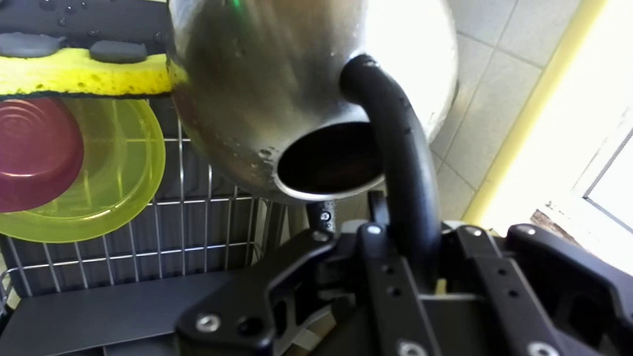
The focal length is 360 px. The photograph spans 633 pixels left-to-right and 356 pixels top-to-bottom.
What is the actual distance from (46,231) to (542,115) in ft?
1.492

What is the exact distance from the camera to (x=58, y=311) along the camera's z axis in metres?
0.443

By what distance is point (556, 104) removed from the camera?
10.38 inches

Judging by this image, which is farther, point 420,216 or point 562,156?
point 562,156

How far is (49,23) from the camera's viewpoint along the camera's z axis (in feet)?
1.107

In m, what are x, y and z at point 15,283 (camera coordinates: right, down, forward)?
(-0.374, 0.128, 0.446)

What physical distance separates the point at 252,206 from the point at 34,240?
238 mm

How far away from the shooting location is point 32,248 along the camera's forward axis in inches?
17.08

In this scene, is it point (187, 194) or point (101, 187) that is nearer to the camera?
point (101, 187)

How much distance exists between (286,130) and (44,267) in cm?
45.3

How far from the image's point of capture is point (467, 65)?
0.324 metres

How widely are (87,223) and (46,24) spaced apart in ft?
0.636

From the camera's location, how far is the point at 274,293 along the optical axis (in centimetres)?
9.6

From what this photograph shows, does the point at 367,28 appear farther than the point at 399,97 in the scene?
Yes

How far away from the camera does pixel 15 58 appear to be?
0.790 feet

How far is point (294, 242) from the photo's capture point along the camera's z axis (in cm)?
12.0

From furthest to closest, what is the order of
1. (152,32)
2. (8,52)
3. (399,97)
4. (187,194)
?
(187,194) > (152,32) > (8,52) > (399,97)

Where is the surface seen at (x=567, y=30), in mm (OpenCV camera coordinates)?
(168, -101, 245)

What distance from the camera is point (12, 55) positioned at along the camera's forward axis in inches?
9.46

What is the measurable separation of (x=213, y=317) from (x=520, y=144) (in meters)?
0.273

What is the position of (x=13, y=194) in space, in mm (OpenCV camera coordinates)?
(-273, 14, 324)

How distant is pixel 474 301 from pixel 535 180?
0.853 feet

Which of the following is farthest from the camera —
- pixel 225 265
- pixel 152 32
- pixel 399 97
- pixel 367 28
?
pixel 225 265
